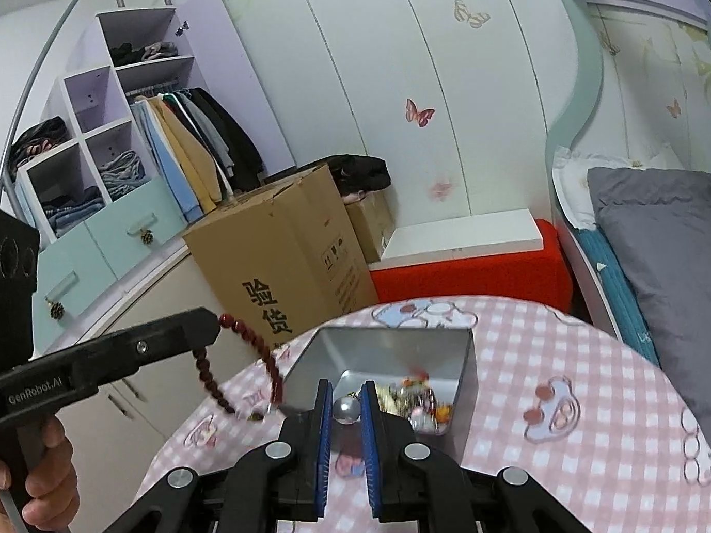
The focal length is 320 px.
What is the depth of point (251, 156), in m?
1.253
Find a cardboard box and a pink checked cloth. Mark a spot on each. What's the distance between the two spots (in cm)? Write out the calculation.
Cardboard box: at (280, 257), depth ≈ 86.5 cm
Pink checked cloth: at (570, 406), depth ≈ 20.3 cm
Difference across the image ≈ 42.3 cm
Depth difference = 86.5 - 20.3 = 66.2 cm
Straight-line distance = √(difference across the image² + depth difference²) = √(42.3² + 66.2²) = 78.6 cm
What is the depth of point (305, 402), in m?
0.250
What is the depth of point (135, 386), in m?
0.796
